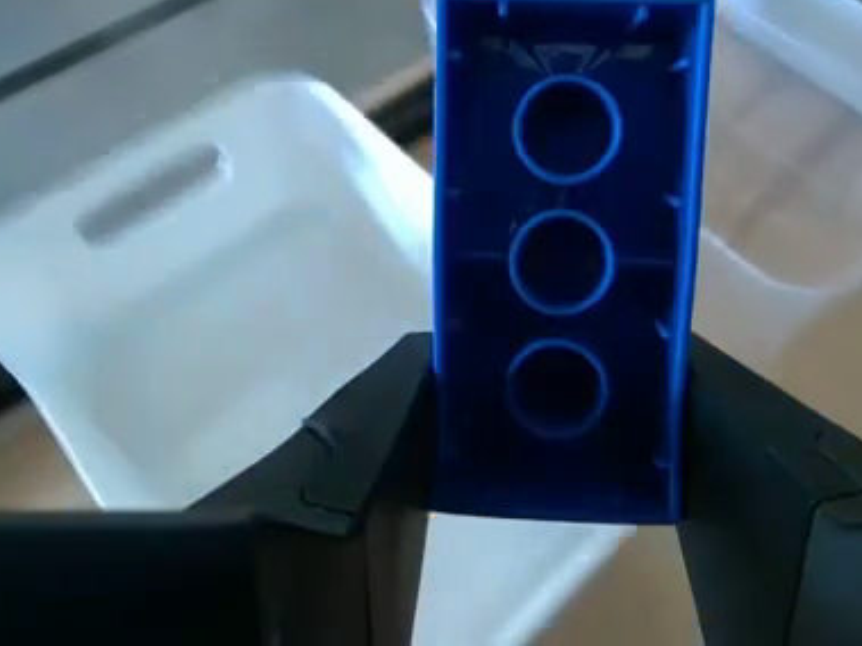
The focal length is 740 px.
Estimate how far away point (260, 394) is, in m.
0.284
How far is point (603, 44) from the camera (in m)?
0.087
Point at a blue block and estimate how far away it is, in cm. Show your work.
Pixel: (572, 64)
Opposite edges: (436, 252), (695, 258)
Size in the image = sqrt((695 - 436)^2 + (258 - 252)^2) = 259 px
Actual size: about 3.1 cm
Depth = focal length * actual size / size in the image = 740 * 3.1 / 259 = 8.9 cm
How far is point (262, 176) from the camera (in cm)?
29.8
